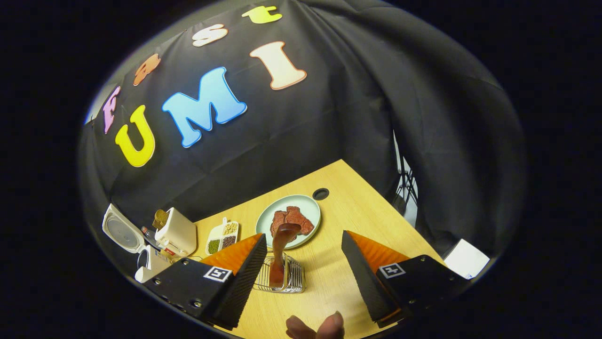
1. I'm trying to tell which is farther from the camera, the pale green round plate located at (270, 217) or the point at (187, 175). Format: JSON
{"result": "point at (187, 175)"}
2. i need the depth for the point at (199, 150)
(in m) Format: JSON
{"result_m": 0.565}
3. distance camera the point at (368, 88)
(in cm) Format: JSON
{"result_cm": 48.4}
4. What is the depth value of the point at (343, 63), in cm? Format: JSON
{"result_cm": 47.4}
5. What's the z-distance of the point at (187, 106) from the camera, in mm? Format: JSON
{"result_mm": 461}
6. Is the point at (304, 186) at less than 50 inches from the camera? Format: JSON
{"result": true}
